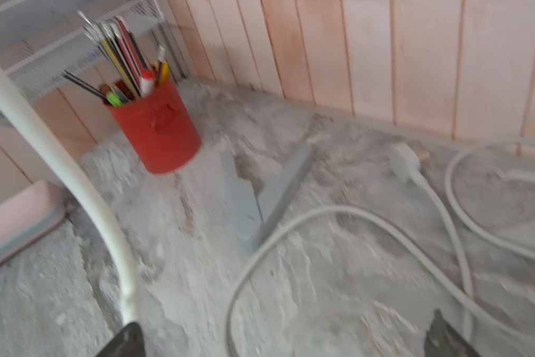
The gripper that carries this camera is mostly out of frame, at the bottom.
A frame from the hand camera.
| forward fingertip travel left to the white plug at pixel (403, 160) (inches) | 10.3 |
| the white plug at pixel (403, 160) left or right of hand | right |
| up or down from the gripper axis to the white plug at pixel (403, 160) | down |
